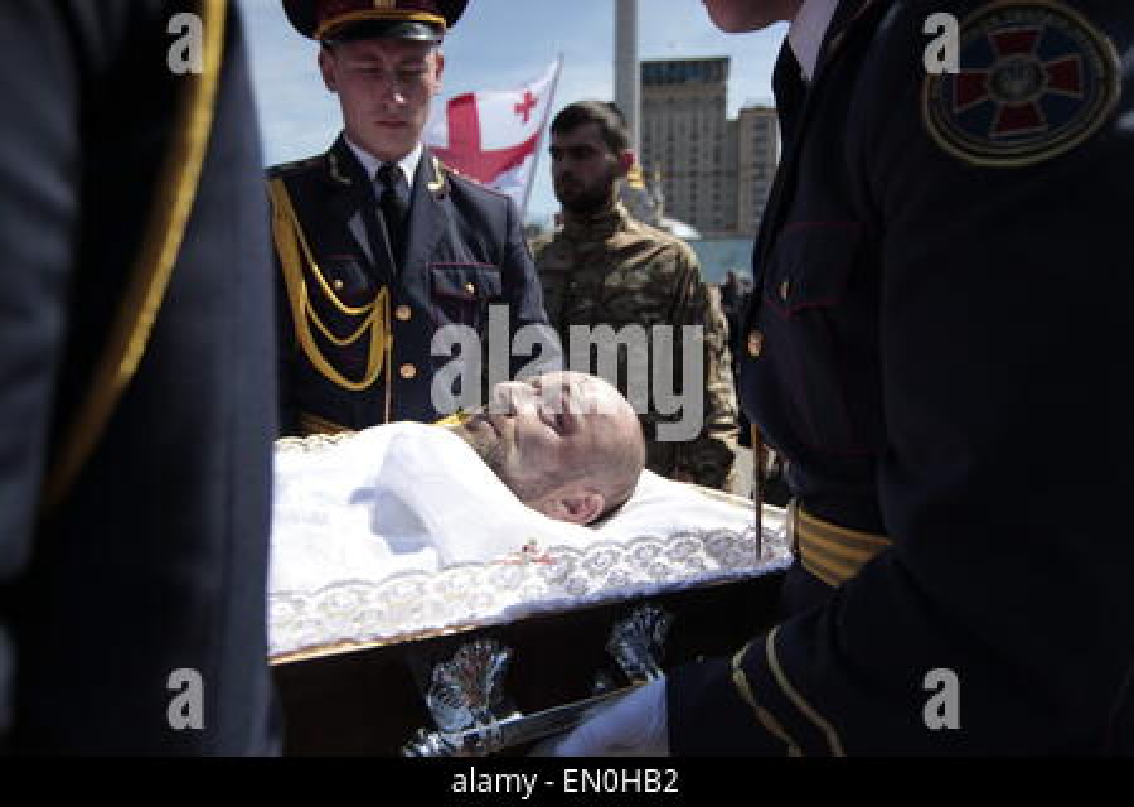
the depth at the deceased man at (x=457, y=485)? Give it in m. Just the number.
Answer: 1.684
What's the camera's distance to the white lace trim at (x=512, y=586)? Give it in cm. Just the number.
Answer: 144.7
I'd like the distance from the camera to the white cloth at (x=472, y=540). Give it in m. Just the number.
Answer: 1.620
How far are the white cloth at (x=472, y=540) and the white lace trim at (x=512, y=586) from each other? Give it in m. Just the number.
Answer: 0.187
